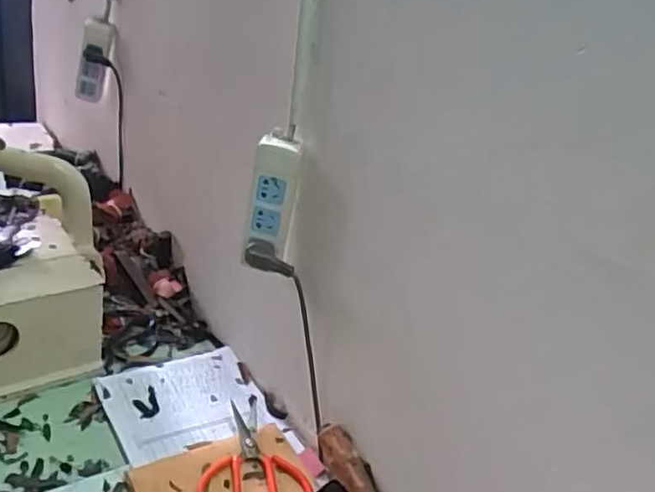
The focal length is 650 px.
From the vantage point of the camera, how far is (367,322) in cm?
77.6

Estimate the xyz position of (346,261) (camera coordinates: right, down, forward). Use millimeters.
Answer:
(21, 17, 775)

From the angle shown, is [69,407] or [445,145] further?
[69,407]

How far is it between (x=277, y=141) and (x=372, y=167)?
11.4 centimetres

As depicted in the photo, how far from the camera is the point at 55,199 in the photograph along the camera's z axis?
1.028m

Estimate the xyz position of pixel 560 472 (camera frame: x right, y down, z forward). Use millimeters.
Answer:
(185, 180, 550)

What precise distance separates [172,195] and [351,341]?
1.965 ft

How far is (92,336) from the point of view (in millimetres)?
889

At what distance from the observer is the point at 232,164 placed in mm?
1158

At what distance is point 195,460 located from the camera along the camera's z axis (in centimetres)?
78.2

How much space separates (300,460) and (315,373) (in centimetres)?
11.1

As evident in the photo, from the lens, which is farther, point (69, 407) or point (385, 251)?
point (69, 407)

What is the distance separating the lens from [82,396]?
0.862 metres

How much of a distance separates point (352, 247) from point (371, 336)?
0.349 ft

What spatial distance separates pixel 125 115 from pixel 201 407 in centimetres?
52.8

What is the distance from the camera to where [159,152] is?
1.151m

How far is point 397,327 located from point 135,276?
51.2 cm

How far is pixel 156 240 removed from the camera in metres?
1.117

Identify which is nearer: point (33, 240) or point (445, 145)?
point (445, 145)

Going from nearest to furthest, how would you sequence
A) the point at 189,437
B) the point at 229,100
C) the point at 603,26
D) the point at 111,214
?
the point at 603,26 < the point at 189,437 < the point at 229,100 < the point at 111,214

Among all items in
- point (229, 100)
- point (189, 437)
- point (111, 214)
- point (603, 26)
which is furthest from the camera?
point (111, 214)

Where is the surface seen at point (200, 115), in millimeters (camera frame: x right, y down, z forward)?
(-209, -215, 1045)

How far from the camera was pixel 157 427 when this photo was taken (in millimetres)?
836
